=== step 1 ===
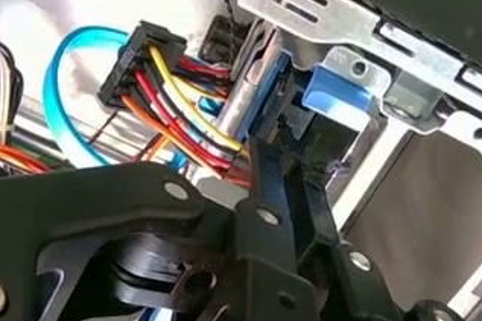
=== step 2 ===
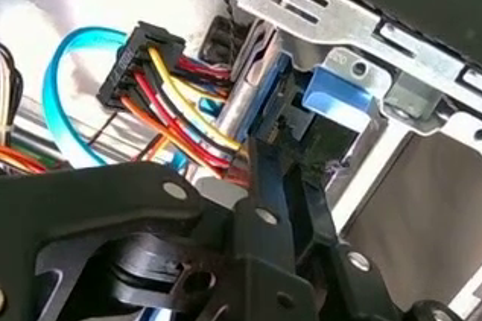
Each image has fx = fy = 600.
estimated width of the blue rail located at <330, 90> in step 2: 0.010 metres
